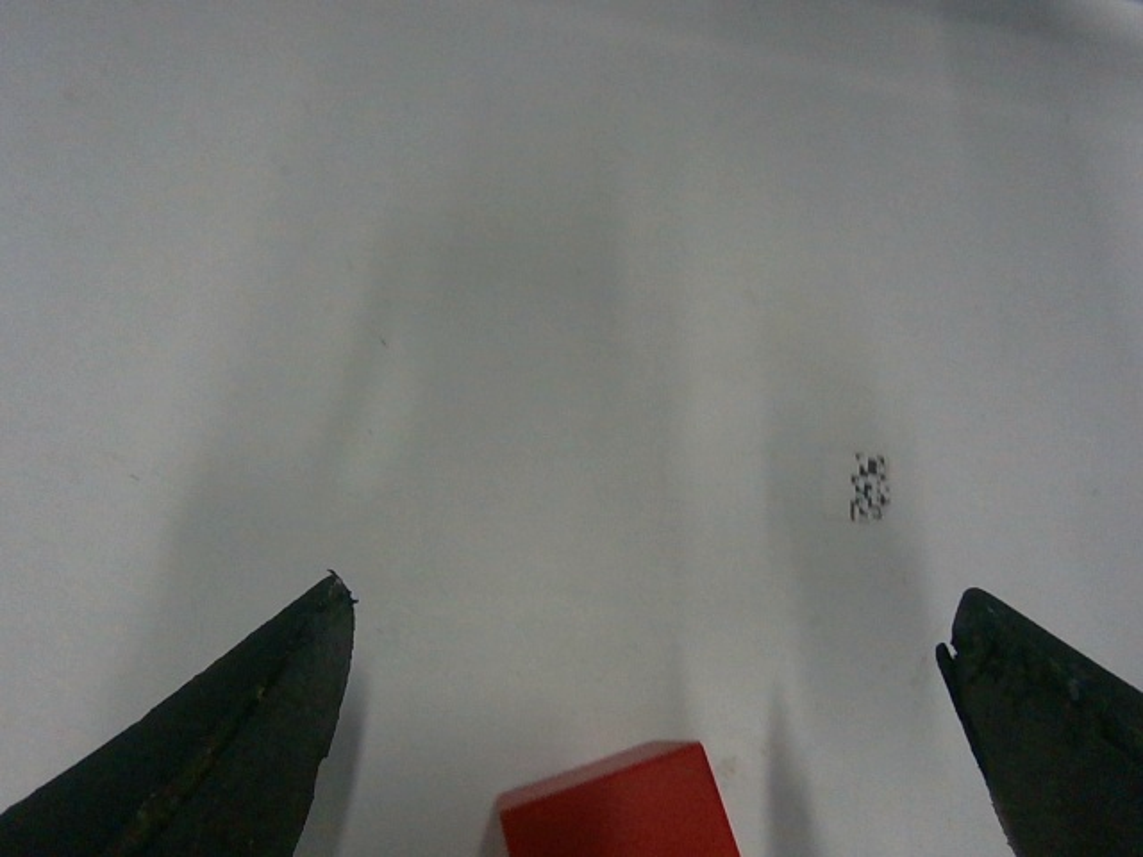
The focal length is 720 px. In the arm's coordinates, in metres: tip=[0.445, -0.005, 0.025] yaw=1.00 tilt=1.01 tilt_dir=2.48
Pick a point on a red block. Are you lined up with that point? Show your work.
Red block: at (620, 806)
Going straight down, the gripper lands at: (591, 671)
Offset right in the picture: about 0.002 m
Offset up in the picture: about -0.026 m
Picture right, in the arm's axes = (cos(yaw), sin(yaw)) = (cos(1.00), sin(1.00)) = (0.540, 0.841)
Picture up, in the arm's axes = (-sin(yaw), cos(yaw)) = (-0.841, 0.540)
Move = offset right * picture right + offset up * picture up = 0.002 * (0.540, 0.841) + (-0.026) * (-0.841, 0.540) = (0.023, -0.012) m
New position = tip + move = (0.445, -0.005) + (0.023, -0.012) = (0.468, -0.017) m
Distance to move = sqrt(0.023^2 + (-0.012)^2) = 0.026 m
Lined up (within 0.02 m)? 0.026 >= 0.02, so no
